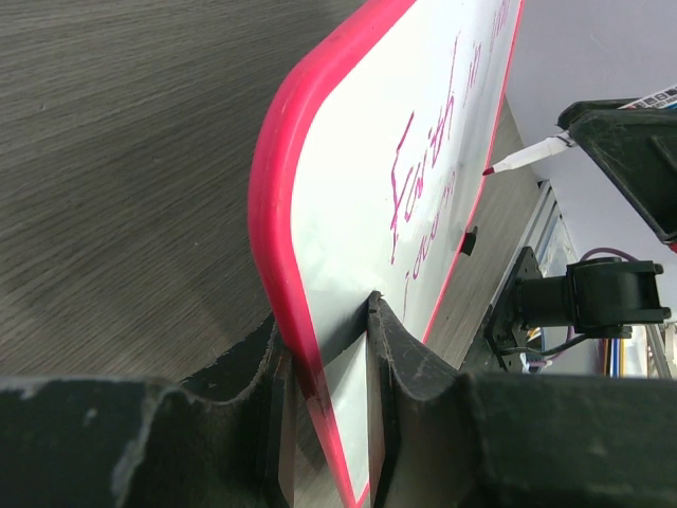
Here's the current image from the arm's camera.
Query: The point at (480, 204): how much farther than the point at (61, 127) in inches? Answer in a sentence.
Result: From the viewpoint, the point at (480, 204) is farther than the point at (61, 127) by approximately 12.8 in.
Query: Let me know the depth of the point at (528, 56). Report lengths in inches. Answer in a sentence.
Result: The point at (528, 56) appears at a camera distance of 25.1 in.
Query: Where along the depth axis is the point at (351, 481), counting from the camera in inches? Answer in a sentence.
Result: The distance between the lens and the point at (351, 481) is 7.7 in.
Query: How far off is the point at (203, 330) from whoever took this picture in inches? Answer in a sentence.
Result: Relative to the camera, the point at (203, 330) sits at a depth of 9.0 in.
